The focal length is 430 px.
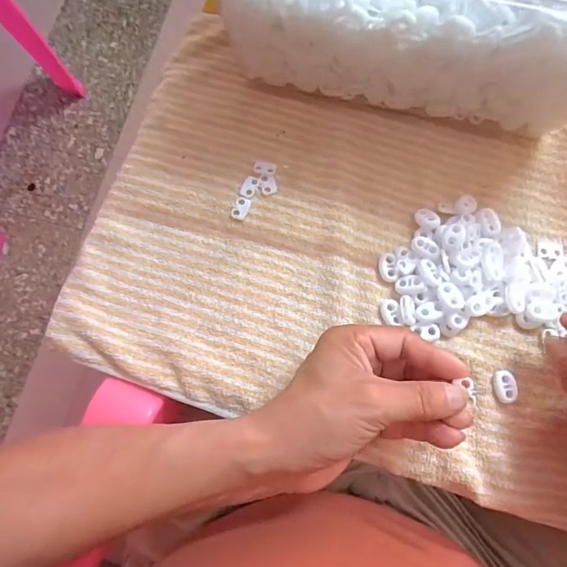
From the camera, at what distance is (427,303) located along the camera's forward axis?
316 millimetres

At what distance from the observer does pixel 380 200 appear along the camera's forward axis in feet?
1.132

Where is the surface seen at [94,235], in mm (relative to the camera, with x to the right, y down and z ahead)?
(-150, -38, 341)

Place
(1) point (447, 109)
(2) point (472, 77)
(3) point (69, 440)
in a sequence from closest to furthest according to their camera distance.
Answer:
(3) point (69, 440) → (2) point (472, 77) → (1) point (447, 109)

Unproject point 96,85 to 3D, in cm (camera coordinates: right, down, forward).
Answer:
(-42.8, -45.2, 98.5)

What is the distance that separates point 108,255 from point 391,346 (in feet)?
0.739

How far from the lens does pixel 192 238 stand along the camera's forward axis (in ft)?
1.122

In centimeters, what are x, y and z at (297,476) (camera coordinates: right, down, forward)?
(0.8, 10.9, 24.2)

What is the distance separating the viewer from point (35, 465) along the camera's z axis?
0.814 ft

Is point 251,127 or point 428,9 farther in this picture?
point 251,127

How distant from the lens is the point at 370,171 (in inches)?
13.85

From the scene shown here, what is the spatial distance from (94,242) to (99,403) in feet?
0.404

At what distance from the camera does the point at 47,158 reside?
0.934 meters

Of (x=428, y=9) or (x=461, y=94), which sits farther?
(x=461, y=94)

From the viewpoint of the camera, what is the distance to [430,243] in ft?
1.059

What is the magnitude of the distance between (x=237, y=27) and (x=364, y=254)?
0.613ft

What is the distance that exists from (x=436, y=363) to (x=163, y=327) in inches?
7.65

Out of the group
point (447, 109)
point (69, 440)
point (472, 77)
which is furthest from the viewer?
point (447, 109)

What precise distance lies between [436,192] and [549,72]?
0.104 metres

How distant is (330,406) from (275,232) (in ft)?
0.510

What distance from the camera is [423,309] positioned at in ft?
1.032

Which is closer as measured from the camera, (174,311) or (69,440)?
(69,440)

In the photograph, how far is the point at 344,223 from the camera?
0.339 meters
